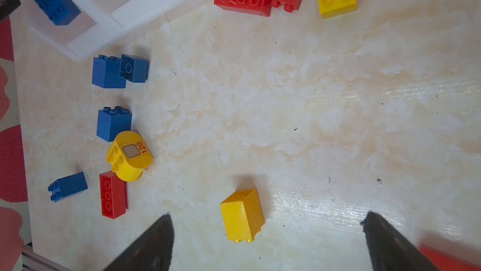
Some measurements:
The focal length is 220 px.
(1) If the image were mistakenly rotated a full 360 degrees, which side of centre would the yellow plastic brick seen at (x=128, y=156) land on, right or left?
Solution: Left.
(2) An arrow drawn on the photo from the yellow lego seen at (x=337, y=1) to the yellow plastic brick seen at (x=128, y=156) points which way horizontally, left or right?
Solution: Left.
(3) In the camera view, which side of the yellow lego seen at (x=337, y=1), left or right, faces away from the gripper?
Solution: Right.
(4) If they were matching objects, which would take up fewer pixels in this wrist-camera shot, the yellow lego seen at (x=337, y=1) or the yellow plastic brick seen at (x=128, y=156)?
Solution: The yellow plastic brick.
